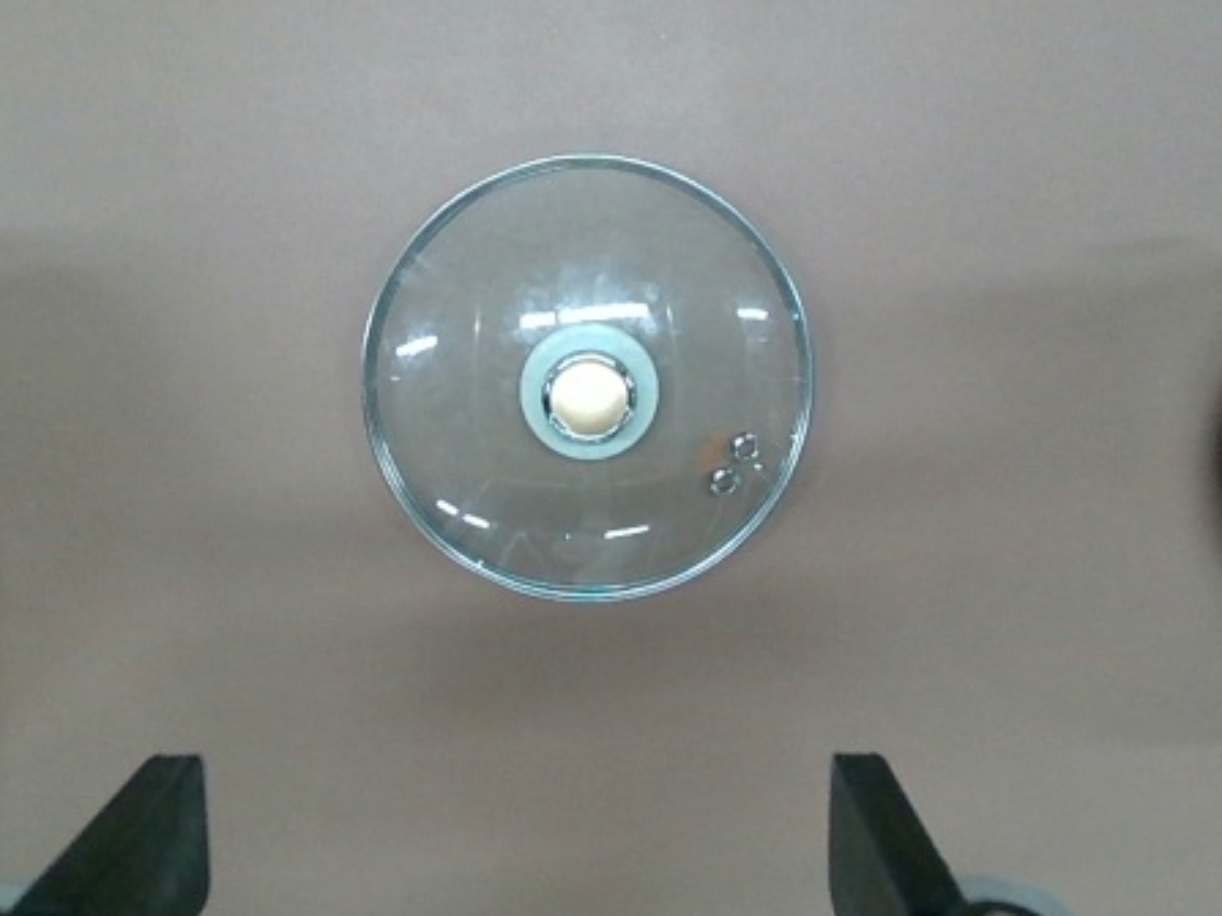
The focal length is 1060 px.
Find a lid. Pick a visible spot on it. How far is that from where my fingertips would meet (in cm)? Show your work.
Where the fingertips would meet: at (521, 778), depth ≈ 16.4 cm
Lid: at (589, 367), depth ≈ 50.8 cm
Ahead = object depth − fingertip depth = 50.8 − 16.4 = 34.4 cm
Right of the fingertips ≈ 1.1 cm
Down from the fingertips ≈ -6.7 cm
Straight-line distance = √(ahead² + right² + down²) = √(34.4² + 1.1² + (-6.7)²) = 35.1 cm
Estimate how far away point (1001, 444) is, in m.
0.572
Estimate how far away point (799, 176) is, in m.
0.557
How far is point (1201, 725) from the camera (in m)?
0.590
